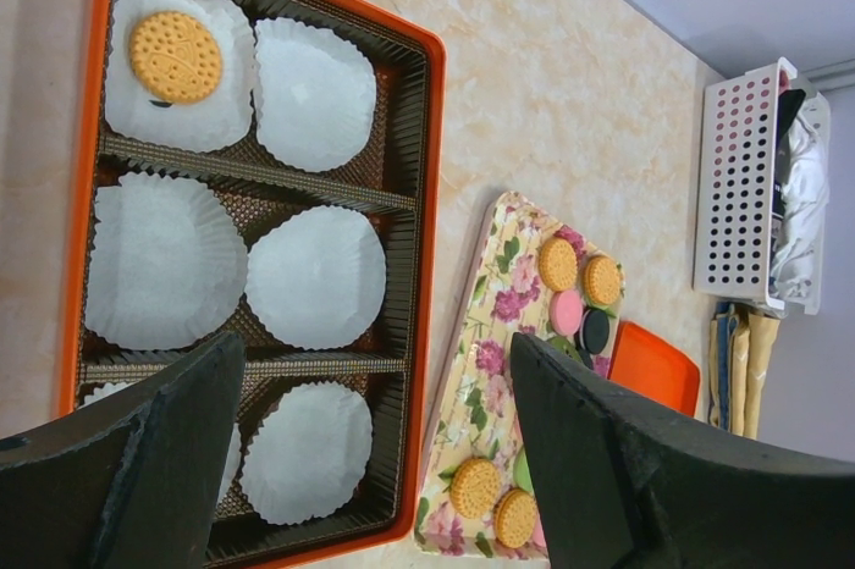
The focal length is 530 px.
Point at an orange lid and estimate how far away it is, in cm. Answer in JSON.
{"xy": [652, 368], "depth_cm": 61.8}
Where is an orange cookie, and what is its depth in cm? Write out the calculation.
Pixel: (174, 49)
Endpoints: (130, 57), (220, 57)
Size in pixels = 220 − 130 = 90 px
Actual size ≈ 4.8 cm
Depth = focal length × actual size ÷ size in pixels = 530 × 4.8 ÷ 90 = 28.3 cm
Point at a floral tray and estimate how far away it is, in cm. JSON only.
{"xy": [475, 431], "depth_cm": 43.9}
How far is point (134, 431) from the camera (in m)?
0.084
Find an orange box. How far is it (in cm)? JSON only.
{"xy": [368, 197], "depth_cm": 32.5}
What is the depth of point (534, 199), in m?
0.485
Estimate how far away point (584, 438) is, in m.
0.096
